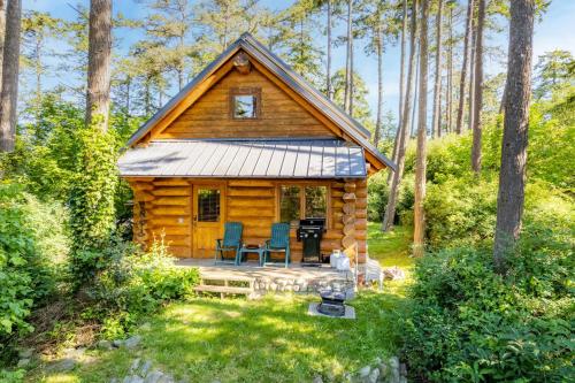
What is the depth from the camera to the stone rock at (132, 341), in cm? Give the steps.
Edge pixels: (124, 346), (141, 337)
Physical span across the view ~ 32.8 cm
Span in the image = sqrt((141 - 124)**2 + (346 - 337)**2) = 19 px
Focal length ~ 310 px
Depth = focal length * physical span / span in the image = 310 * 32.8 / 19 = 535.2 cm
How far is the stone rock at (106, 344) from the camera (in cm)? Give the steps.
Edge pixels: (96, 345), (113, 346)
Physical span across the view ~ 27.6 cm
Span in the image = sqrt((113 - 96)**2 + (346 - 345)**2) = 17 px
Depth = focal length * physical span / span in the image = 310 * 27.6 / 17 = 503.3 cm
